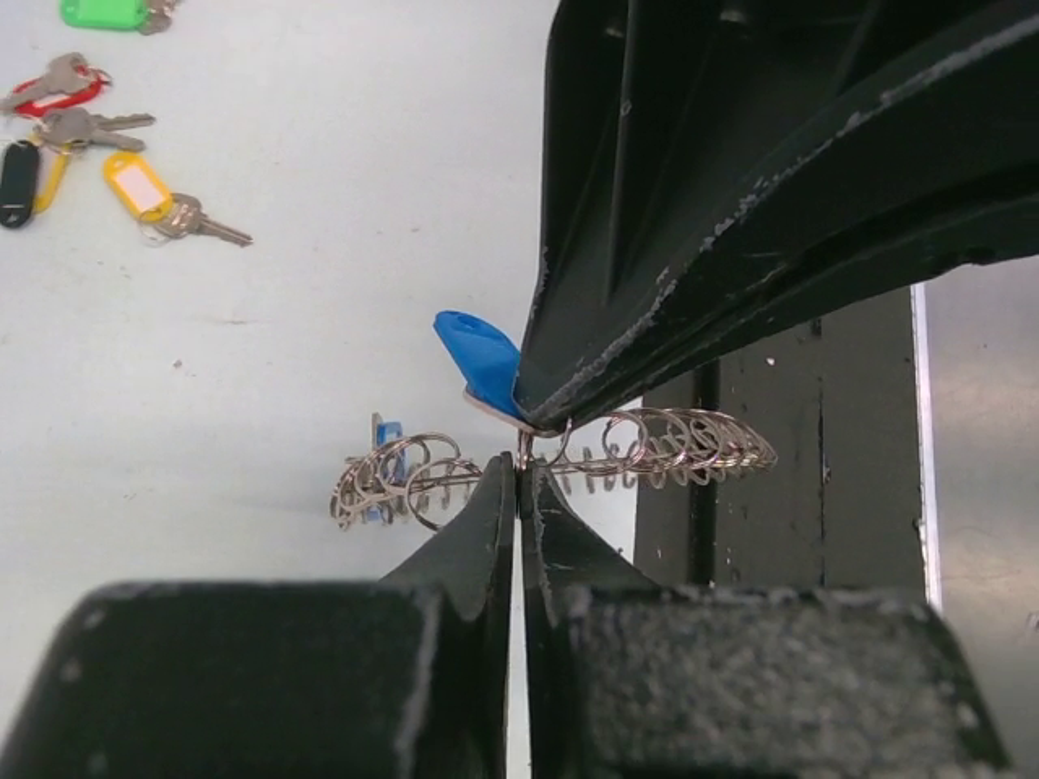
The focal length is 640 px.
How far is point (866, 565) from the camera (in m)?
0.34
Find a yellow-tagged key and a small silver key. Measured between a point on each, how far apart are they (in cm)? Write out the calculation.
Yellow-tagged key: at (132, 177), depth ≈ 34.5 cm
Small silver key: at (185, 219), depth ≈ 34.4 cm
Gap across the image ≈ 3.8 cm
Depth gap = 34.5 - 34.4 = 0.1 cm
Total distance = sqrt(gap across the image^2 + depth gap^2) = sqrt(3.8^2 + 0.1^2) = 3.8 cm
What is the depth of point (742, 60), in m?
0.08
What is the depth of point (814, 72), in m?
0.07
